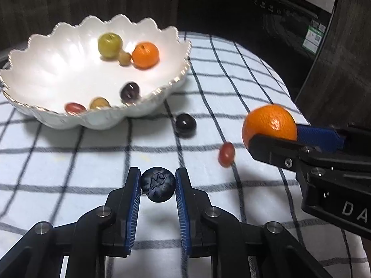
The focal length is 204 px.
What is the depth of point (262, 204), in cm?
18.2
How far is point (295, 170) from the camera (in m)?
0.094
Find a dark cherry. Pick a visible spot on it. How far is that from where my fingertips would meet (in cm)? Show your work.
Where the fingertips would meet: pixel (157, 175), depth ≈ 13.1 cm
Dark cherry: pixel (185, 123), depth ≈ 23.8 cm
Forward = object depth - fingertip depth = 23.8 - 13.1 = 10.7 cm
Right of the fingertips ≈ 3.4 cm
Down from the fingertips ≈ -3.3 cm
Total distance = √(forward² + right² + down²) = √(10.7² + 3.4² + (-3.3)²) = 11.7 cm
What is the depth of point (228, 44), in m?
0.440
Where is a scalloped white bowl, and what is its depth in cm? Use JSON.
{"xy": [40, 55], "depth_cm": 30.8}
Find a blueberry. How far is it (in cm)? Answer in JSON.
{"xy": [157, 183], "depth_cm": 11.0}
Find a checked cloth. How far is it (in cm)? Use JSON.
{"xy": [27, 162], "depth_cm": 20.4}
